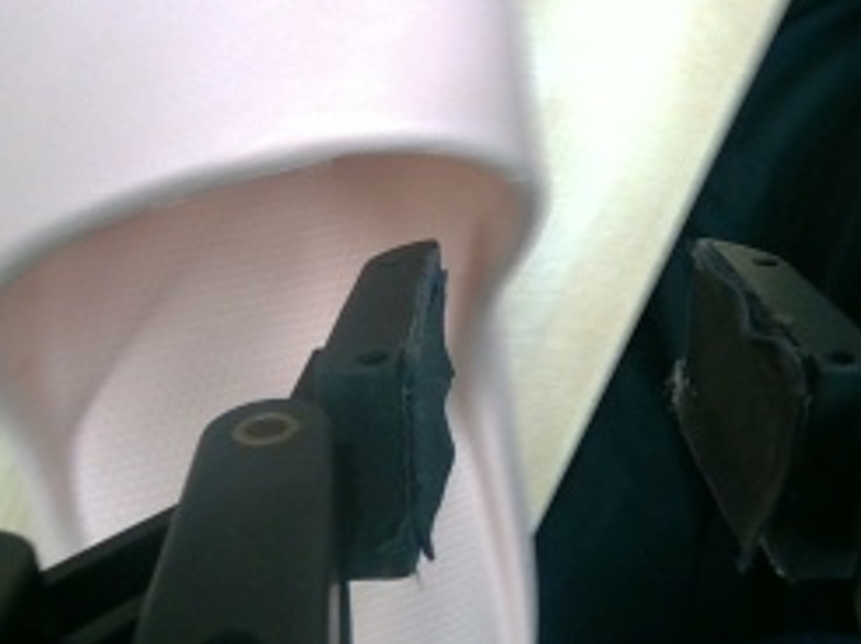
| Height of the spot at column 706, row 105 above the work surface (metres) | 0.000 |
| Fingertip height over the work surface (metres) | 0.069 |
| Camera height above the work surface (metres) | 0.171 |
